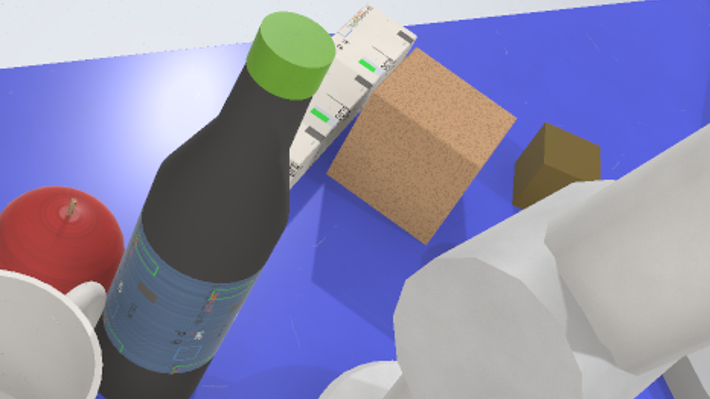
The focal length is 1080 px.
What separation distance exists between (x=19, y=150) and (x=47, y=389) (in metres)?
0.177

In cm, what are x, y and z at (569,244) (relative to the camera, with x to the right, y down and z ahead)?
(8.2, 1.7, 40.8)

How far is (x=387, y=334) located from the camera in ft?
2.098

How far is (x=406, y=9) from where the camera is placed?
217.8cm

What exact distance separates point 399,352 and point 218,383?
0.151 metres

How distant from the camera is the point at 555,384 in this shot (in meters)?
0.401

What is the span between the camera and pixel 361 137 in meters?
0.677

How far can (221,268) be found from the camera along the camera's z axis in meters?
0.458

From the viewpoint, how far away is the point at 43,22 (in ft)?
5.726

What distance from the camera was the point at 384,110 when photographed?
2.159ft

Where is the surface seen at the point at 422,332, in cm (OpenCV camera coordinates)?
(2.8, 5.5, 44.2)

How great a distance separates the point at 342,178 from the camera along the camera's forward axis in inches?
27.68

